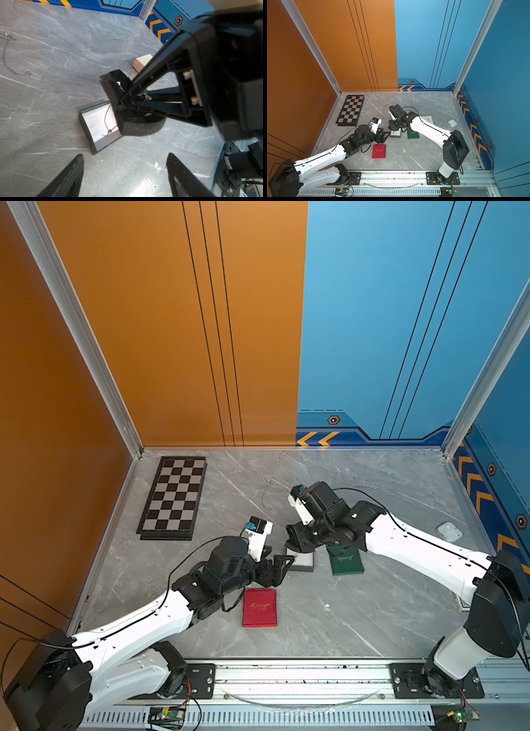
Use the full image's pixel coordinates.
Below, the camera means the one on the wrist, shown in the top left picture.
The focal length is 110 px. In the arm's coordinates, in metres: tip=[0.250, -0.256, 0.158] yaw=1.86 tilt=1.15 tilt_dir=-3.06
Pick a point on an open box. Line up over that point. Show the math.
Open box: pixel (92, 120)
Where the gripper would land: (92, 172)
Offset right in the picture ≈ -0.019 m
Offset up in the picture ≈ 0.092 m
Picture right, in the arm's axes = (cos(yaw), sin(yaw)) = (cos(1.86), sin(1.86)) = (-0.285, 0.958)
Picture up, in the arm's axes = (-sin(yaw), cos(yaw)) = (-0.958, -0.285)
Move = offset right × picture right + offset up × picture up = -0.019 × (-0.285, 0.958) + 0.092 × (-0.958, -0.285) = (-0.083, -0.044) m
Target = tip + move = (0.250, -0.256) + (-0.083, -0.044) = (0.167, -0.300) m
Length of the move = √((-0.083)² + (-0.044)²) = 0.094 m
Lined up before the move (within 0.02 m)? 0.094 ≥ 0.02, so no
